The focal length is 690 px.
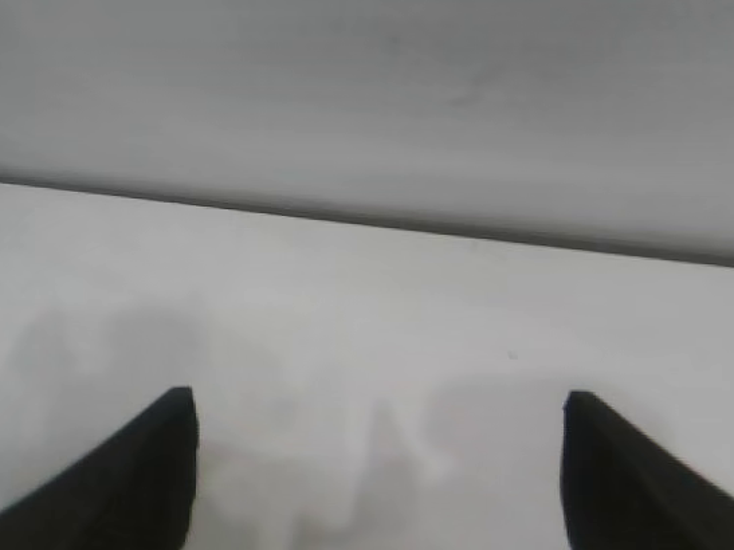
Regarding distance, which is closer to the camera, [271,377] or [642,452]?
[642,452]

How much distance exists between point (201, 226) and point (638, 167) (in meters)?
0.230

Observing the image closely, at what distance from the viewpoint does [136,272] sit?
38.1 cm

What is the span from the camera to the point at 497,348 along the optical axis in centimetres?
30.6

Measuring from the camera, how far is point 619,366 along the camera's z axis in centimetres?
28.8

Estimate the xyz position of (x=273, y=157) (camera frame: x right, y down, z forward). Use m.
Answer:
(-0.050, -0.063, 0.367)

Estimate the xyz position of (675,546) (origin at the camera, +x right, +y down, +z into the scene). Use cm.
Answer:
(3.6, 3.2, 8.1)

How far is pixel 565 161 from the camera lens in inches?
11.97

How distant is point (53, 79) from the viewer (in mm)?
365

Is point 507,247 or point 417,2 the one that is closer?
point 417,2

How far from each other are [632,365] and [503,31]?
14.6cm

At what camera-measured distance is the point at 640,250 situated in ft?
1.064

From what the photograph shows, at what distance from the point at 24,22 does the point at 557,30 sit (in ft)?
0.805

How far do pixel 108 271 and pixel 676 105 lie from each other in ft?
0.975

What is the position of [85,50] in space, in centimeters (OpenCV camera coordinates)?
(-13.5, -10.8, 33.4)

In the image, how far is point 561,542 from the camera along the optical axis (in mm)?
271

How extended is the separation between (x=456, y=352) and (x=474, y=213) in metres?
0.082

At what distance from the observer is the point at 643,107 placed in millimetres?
264

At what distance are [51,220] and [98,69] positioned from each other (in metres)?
0.114

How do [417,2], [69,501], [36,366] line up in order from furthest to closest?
1. [36,366]
2. [417,2]
3. [69,501]

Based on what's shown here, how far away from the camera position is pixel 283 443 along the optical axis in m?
0.317

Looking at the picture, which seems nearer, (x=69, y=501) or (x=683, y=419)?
(x=69, y=501)

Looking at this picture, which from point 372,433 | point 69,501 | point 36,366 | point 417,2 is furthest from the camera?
point 36,366
